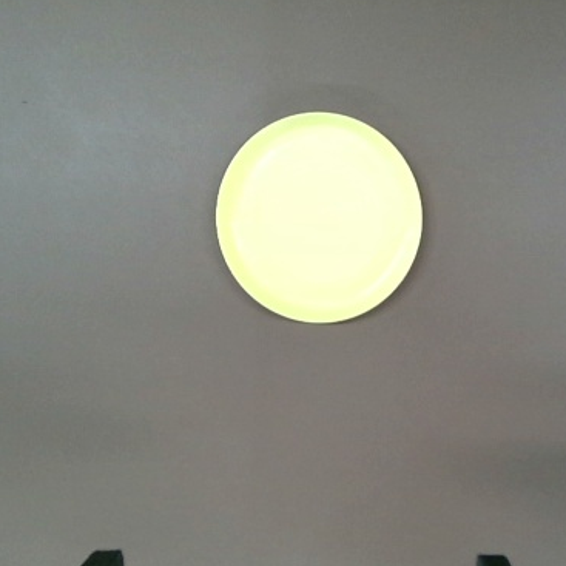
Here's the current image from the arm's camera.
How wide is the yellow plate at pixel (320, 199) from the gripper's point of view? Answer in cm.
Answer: Approximately 18.6 centimeters.
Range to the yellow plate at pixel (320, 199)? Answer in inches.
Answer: Approximately 21.5 inches.
